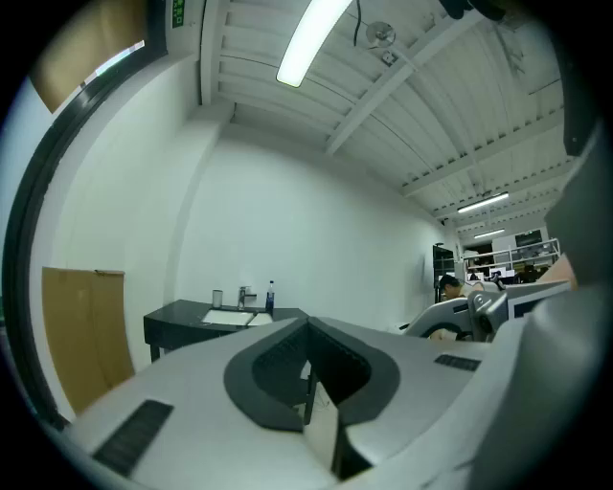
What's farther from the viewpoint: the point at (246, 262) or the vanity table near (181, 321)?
The point at (246, 262)

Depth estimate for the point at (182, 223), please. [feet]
~3.5 ft

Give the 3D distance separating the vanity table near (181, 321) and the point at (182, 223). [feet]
~2.8 ft

